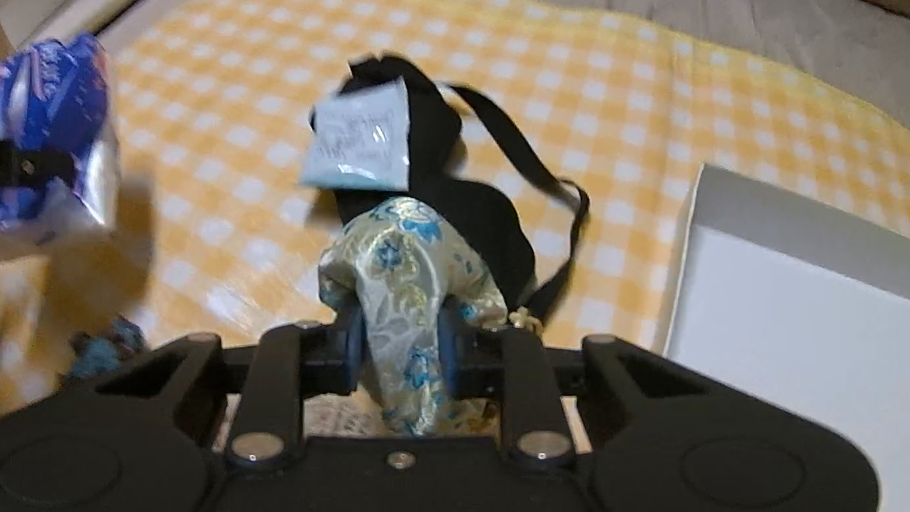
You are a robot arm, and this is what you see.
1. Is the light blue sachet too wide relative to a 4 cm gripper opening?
Yes.
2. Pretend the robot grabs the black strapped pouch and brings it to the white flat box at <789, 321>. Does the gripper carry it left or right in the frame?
Right.
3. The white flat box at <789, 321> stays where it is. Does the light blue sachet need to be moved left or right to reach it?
Right.
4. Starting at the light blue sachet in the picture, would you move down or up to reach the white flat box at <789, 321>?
Down.
